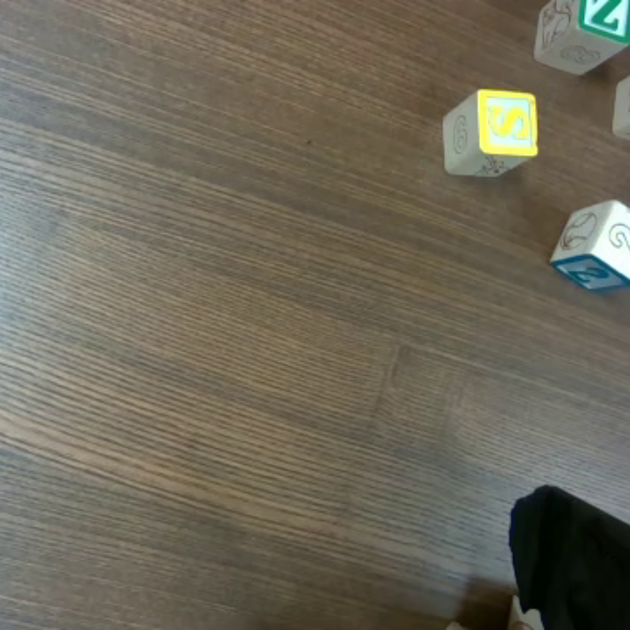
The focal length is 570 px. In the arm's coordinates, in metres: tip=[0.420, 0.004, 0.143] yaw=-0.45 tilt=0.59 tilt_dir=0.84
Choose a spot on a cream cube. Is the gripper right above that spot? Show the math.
Cream cube: pixel (608, 242)
Spot straight below the gripper: (187, 431)
Error right in the image ≈ 0.189 m
Error up in the image ≈ 0.087 m
Image right, in the arm's axes = (cos(yaw), sin(yaw)) = (cos(-0.45), sin(-0.45)) = (0.900, -0.435)
Image up, in the arm's axes = (-sin(yaw), cos(yaw)) = (0.435, 0.900)
Move = error right × image right + error up × image up = 0.189 × (0.900, -0.435) + 0.087 × (0.435, 0.900) = (0.208, -0.004) m
Target = tip + move = (0.420, 0.004) + (0.208, -0.004) = (0.628, 0.000) m
Length of the move = √(0.208² + (-0.004)²) = 0.208 m
Lined up (within 0.02 m)? 0.208 ≥ 0.02, so no
